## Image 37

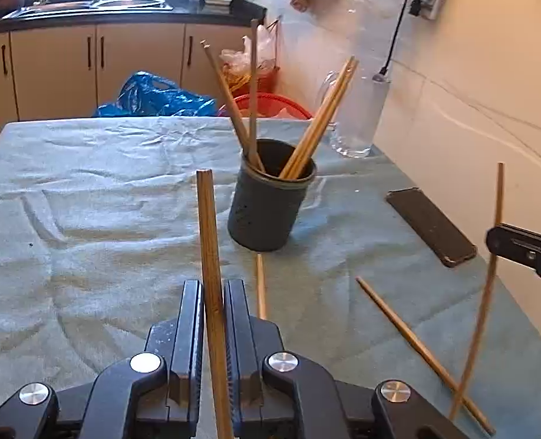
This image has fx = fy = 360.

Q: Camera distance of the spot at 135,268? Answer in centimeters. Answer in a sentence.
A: The camera is separated from the spot at 135,268 by 34.6 cm.
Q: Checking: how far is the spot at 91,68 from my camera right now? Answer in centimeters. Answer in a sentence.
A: From the viewpoint of this photo, the spot at 91,68 is 126.1 cm away.
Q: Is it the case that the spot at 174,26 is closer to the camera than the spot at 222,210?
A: Nope.
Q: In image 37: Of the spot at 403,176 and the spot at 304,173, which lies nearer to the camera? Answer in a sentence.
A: In the depth comparison of the spot at 403,176 and the spot at 304,173, the closer one is the spot at 304,173.
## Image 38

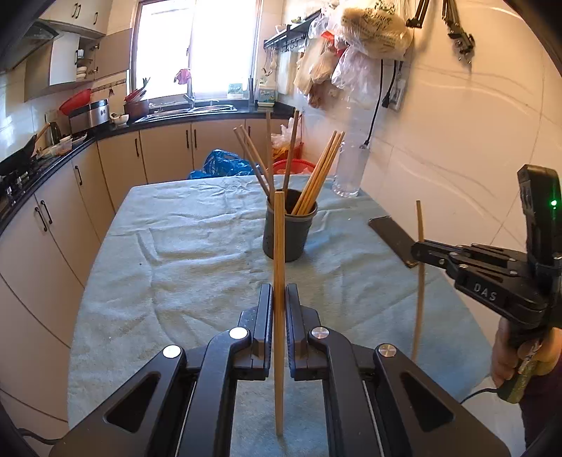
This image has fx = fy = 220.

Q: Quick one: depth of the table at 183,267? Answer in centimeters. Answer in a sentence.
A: The camera sees the table at 183,267 at a depth of 33.4 cm.
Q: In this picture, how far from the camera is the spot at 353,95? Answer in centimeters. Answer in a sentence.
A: The range from the camera to the spot at 353,95 is 63.3 cm.
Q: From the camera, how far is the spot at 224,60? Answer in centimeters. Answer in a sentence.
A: The camera depth at the spot at 224,60 is 142.8 cm.
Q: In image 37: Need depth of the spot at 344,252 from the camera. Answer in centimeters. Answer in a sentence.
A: From where the picture was taken, the spot at 344,252 is about 44.0 cm away.
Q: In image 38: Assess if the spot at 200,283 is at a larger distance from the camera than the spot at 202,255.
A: Nope.
